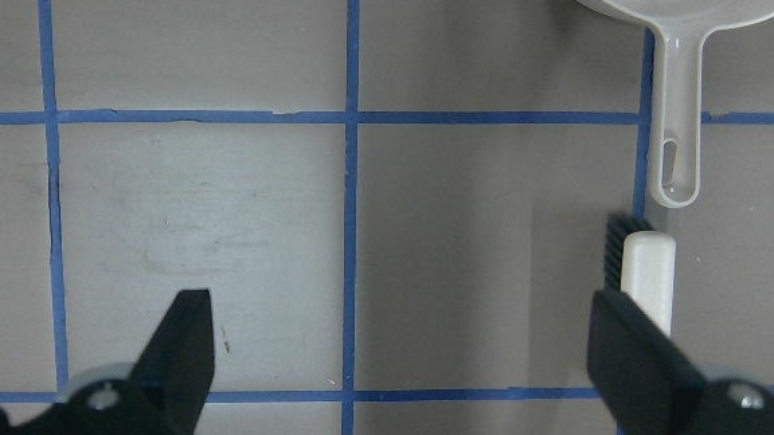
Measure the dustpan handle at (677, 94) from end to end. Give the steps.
True size: about 12.0 cm
Edges: (672, 207), (680, 34)
Apparent size = sqrt((680 - 672)^2 + (207 - 34)^2) = 173 px
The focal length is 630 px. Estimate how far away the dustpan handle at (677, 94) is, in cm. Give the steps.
Depth = focal length * true size / apparent size = 630 * 12.0 / 173 = 43.7 cm
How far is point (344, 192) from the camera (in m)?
0.514
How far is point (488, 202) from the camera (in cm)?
51.9
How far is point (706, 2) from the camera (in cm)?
49.8
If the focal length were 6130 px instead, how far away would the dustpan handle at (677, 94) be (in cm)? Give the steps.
Depth = focal length * true size / apparent size = 6130 * 12.0 / 173 = 425.2 cm
